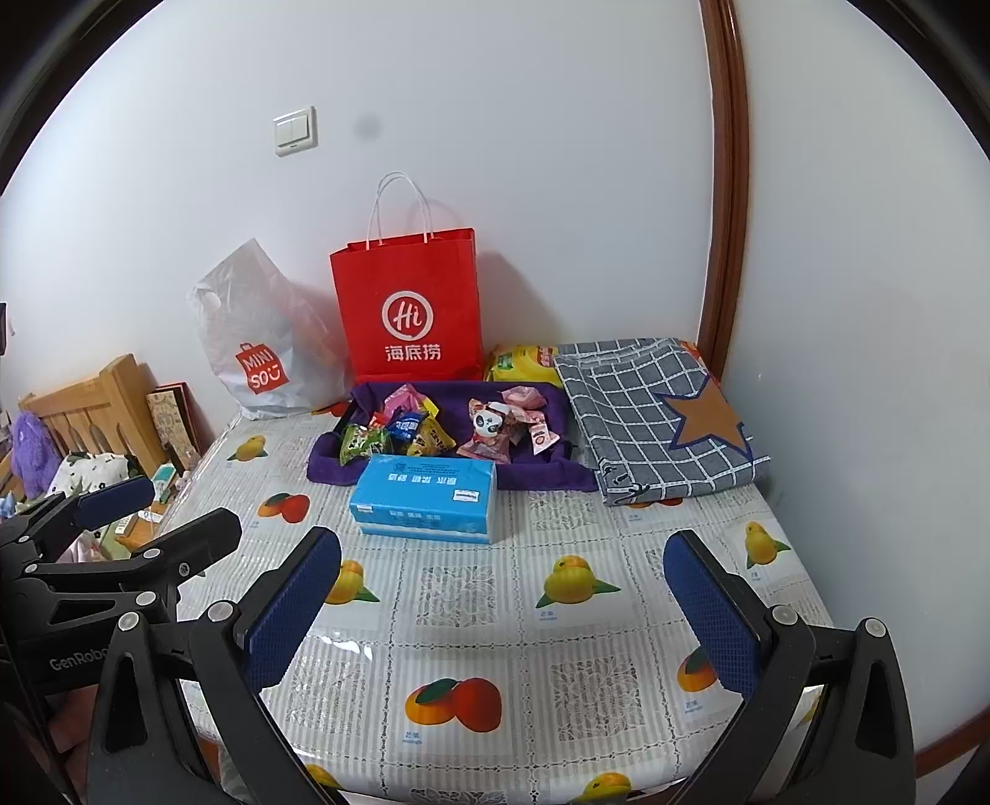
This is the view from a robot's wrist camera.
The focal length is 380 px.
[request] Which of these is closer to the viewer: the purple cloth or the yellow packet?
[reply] The purple cloth.
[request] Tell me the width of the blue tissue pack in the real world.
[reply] 9.5 cm.
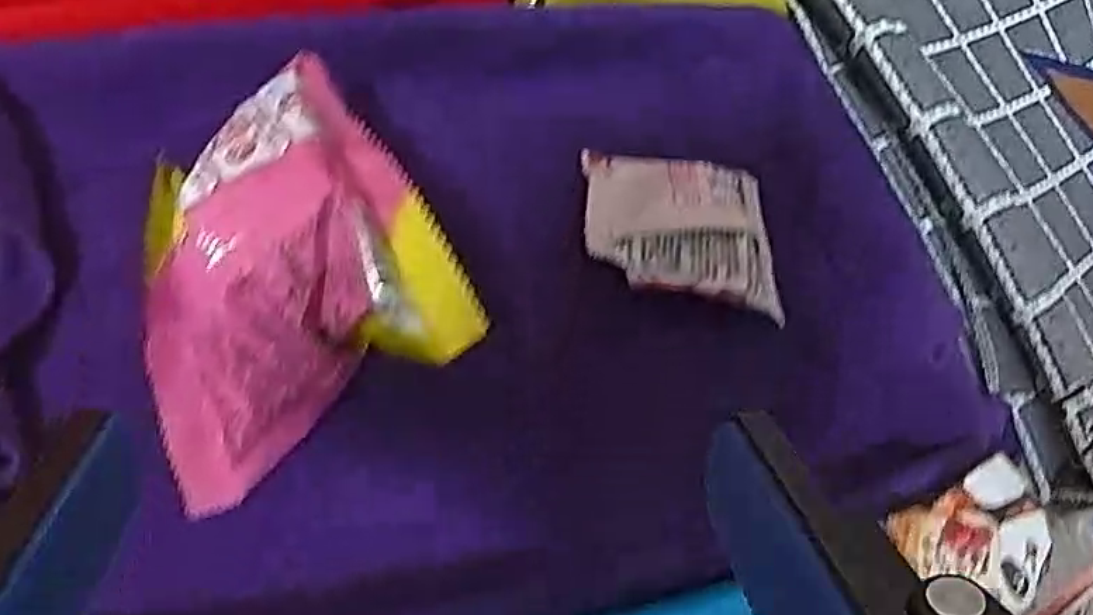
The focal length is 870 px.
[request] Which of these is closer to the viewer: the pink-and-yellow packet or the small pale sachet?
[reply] The pink-and-yellow packet.
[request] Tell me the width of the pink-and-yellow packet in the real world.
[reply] 9.3 cm.
